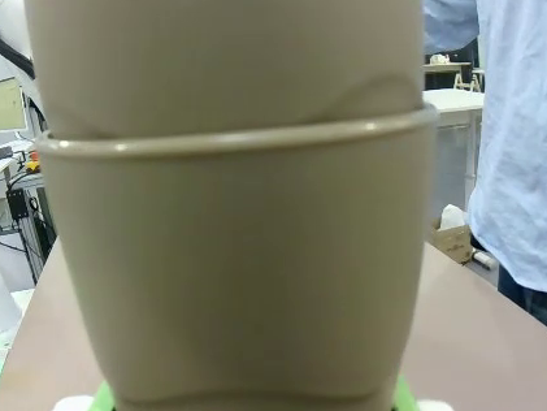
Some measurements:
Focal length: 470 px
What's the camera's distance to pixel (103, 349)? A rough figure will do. 8 cm
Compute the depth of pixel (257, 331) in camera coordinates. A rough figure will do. 7 cm
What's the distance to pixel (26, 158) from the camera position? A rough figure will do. 238 cm
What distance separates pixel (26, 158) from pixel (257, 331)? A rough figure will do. 270 cm
